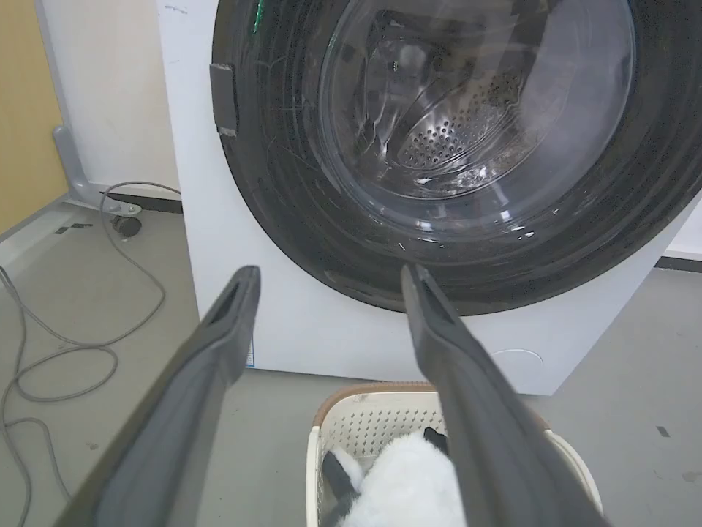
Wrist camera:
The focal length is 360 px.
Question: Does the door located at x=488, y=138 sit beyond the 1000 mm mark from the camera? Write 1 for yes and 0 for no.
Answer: 0

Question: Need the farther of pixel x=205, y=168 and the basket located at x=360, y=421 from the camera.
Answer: The basket located at x=360, y=421

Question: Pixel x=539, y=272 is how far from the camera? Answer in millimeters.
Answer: 430 mm

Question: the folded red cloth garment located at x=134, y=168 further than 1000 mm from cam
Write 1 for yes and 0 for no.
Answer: Not in view

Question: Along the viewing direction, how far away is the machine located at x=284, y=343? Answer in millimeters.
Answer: 562 mm

